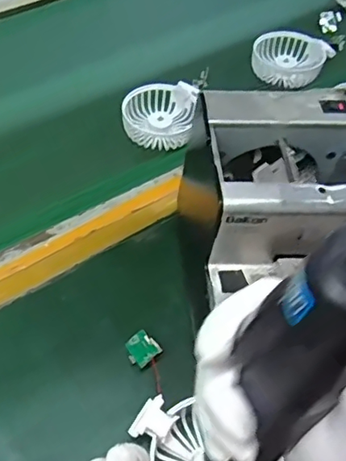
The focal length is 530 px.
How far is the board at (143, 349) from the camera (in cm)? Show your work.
Endpoints: (129, 360), (154, 338)
True size ≈ 2.7 cm
Size in pixels = √((154 − 129)² + (360 − 338)²) = 33 px
Depth = focal length × true size ÷ size in pixels = 530 × 2.7 ÷ 33 = 43.4 cm
